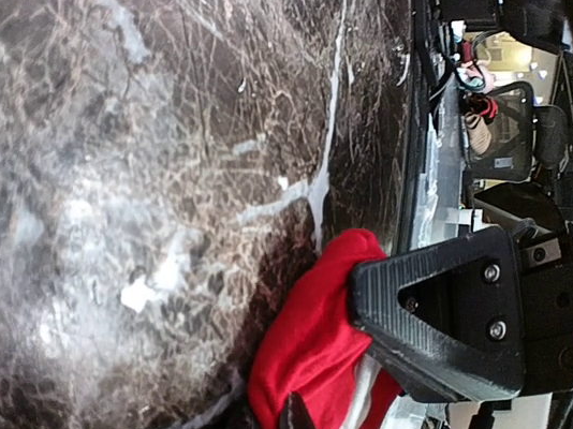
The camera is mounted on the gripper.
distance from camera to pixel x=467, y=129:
62 cm
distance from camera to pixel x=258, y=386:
8 cm
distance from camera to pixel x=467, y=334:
12 cm
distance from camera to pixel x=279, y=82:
10 cm
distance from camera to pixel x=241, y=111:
9 cm
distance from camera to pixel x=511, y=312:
11 cm
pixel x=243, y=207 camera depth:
9 cm
